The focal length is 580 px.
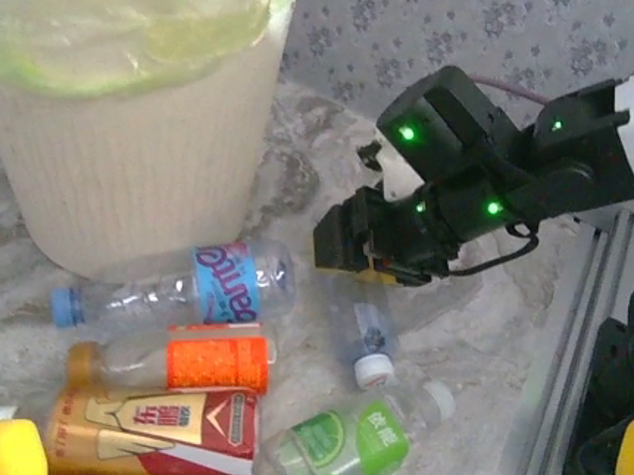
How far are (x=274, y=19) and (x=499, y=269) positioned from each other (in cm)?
38.3

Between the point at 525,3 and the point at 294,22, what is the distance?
1.099 feet

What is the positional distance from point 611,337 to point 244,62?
45.2cm

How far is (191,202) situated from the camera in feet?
1.557

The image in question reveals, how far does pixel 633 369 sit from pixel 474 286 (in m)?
0.179

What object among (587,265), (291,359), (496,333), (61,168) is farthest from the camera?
(587,265)

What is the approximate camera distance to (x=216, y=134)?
1.424ft

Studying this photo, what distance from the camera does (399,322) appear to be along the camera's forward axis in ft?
1.840

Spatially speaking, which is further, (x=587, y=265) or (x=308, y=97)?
(x=308, y=97)

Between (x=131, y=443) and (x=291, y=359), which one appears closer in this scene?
(x=131, y=443)

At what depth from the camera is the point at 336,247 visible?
0.496m

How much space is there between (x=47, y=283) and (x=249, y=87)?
10.34 inches

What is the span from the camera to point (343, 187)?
684 millimetres

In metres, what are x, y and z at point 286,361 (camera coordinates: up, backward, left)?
(-0.109, -0.510, 0.027)

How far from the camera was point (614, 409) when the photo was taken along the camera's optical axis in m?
0.507

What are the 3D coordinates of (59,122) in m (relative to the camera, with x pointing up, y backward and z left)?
(0.076, -0.383, 0.171)

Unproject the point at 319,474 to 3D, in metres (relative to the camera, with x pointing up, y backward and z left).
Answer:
(-0.161, -0.392, -0.002)

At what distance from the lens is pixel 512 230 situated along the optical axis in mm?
473

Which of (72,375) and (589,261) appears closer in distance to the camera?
(72,375)

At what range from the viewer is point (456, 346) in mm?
556

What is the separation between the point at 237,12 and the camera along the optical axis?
0.355 meters

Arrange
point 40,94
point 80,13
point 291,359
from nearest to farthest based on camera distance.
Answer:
point 80,13 < point 40,94 < point 291,359

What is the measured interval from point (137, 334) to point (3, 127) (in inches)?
7.24
